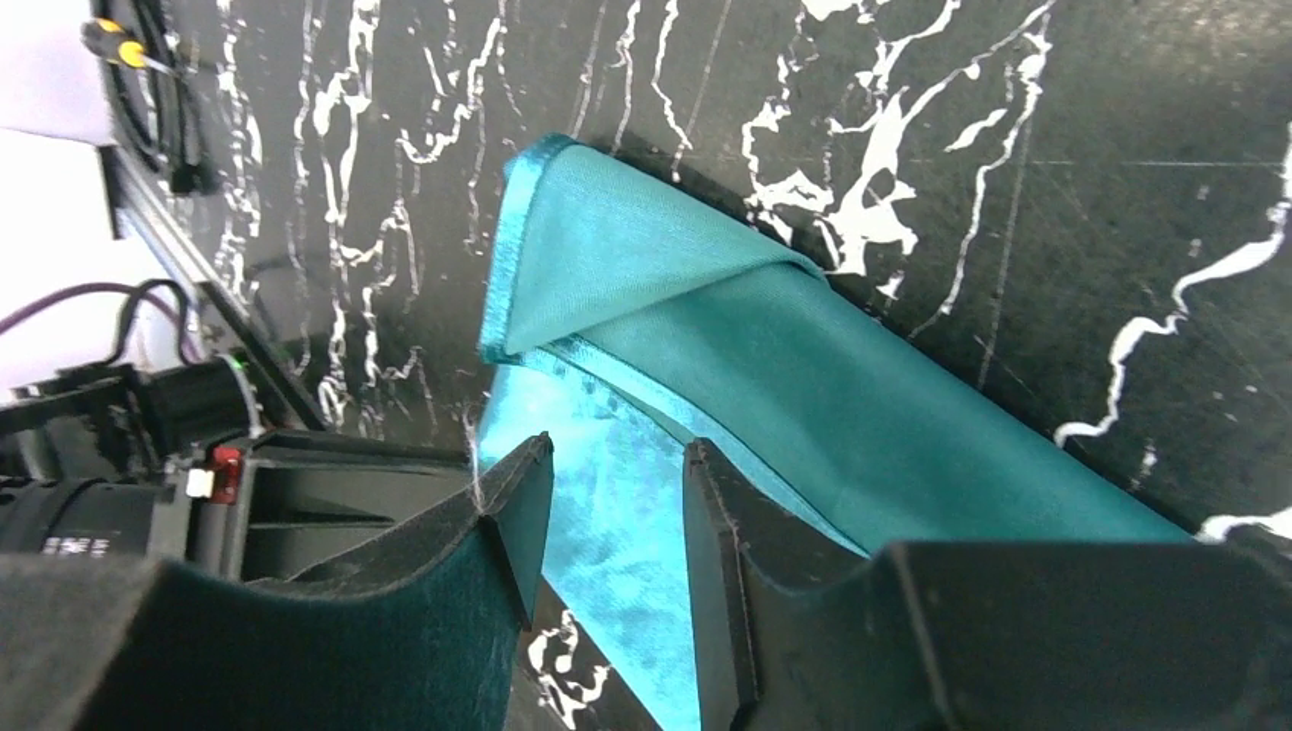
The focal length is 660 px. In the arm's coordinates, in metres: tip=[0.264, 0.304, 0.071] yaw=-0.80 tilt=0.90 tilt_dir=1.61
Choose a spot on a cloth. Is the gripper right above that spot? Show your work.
Cloth: pixel (687, 331)
Going straight down, the gripper lands at: (725, 399)
Offset right in the image ≈ -0.012 m
Offset up in the image ≈ 0.017 m
Image right, in the arm's axes = (cos(yaw), sin(yaw)) = (cos(-0.80), sin(-0.80)) = (0.697, -0.717)
Image up, in the arm's axes = (-sin(yaw), cos(yaw)) = (0.717, 0.697)
Move = offset right × image right + offset up × image up = -0.012 × (0.697, -0.717) + 0.017 × (0.717, 0.697) = (0.004, 0.020) m
Goal = tip + move = (0.264, 0.304) + (0.004, 0.020) = (0.268, 0.324) m
Length of the move = √(0.004² + 0.020²) = 0.02040 m
Lined up (within 0.02 m)? 0.02040 ≥ 0.02, so no
